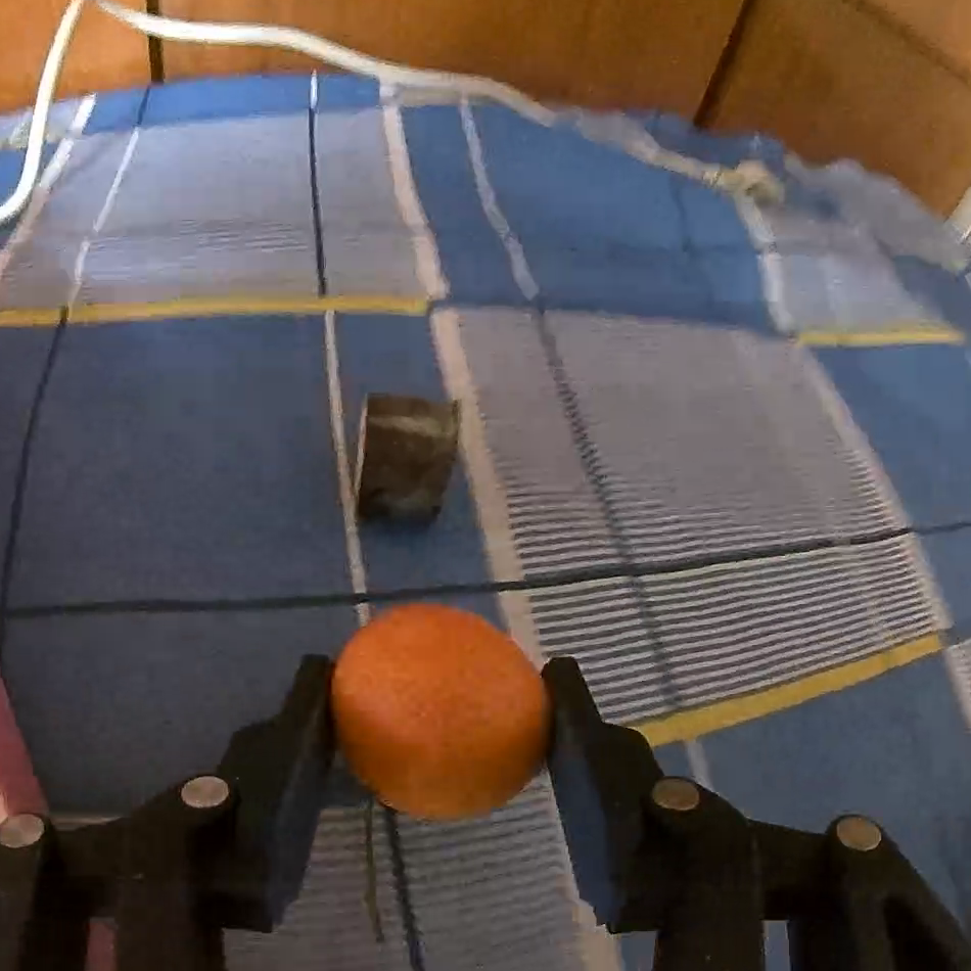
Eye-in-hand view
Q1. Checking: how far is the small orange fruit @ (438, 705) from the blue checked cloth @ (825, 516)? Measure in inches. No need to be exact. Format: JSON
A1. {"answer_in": 7}

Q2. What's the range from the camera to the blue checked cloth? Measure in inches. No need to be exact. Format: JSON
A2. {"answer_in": 8}

